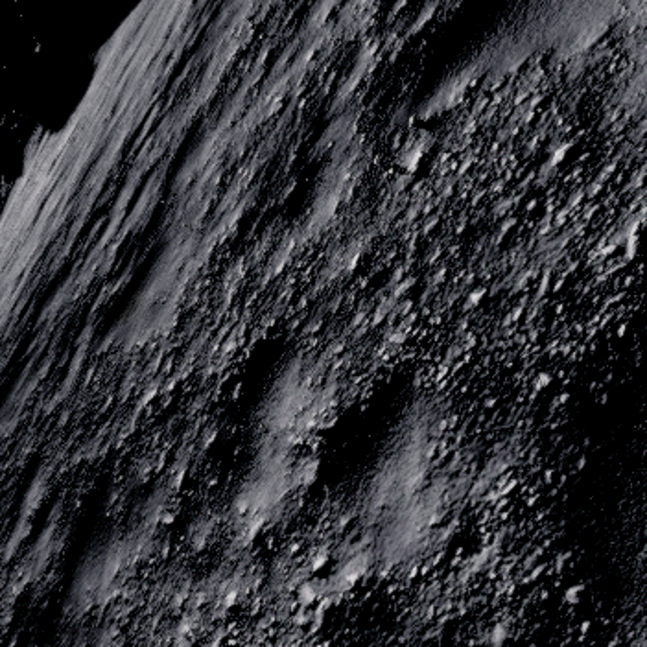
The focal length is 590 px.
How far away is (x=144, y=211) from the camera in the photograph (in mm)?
6942

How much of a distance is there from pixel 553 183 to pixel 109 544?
11.9ft

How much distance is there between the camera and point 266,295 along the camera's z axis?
387 cm

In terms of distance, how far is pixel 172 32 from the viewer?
1022 cm

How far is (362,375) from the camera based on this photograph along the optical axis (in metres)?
2.88

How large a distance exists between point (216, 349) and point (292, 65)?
263 centimetres

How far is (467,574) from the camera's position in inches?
80.2

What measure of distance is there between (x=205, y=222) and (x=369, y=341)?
2.83 m

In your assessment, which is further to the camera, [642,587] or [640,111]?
[640,111]

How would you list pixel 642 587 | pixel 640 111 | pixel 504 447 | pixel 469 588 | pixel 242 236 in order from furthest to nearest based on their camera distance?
1. pixel 242 236
2. pixel 640 111
3. pixel 504 447
4. pixel 469 588
5. pixel 642 587

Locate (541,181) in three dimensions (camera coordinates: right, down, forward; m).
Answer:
(0.85, -0.54, 2.62)

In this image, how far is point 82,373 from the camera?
616cm

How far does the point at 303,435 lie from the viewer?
300 centimetres

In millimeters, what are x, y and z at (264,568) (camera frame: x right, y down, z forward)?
(-294, 1218, 2768)

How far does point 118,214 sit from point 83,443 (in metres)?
3.65

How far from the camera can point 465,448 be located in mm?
2279

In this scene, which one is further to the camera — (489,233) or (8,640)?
(8,640)

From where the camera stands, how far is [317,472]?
2.80 metres

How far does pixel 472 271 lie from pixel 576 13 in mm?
1216

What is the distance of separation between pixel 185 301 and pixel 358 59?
213cm

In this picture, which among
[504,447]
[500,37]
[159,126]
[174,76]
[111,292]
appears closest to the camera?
[504,447]

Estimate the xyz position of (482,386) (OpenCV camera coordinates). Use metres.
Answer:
(0.60, 0.26, 2.36)

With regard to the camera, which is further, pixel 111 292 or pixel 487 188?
pixel 111 292
